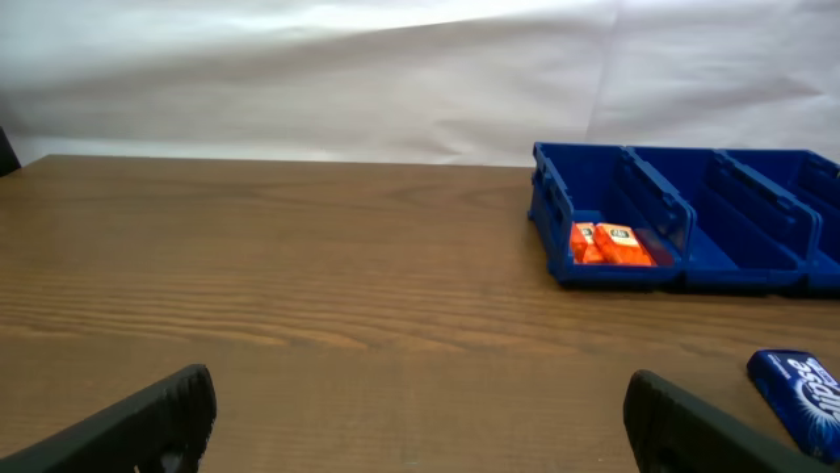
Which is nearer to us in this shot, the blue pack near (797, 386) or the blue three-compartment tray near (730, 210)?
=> blue pack
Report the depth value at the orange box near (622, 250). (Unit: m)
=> 0.375
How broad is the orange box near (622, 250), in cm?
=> 4.4
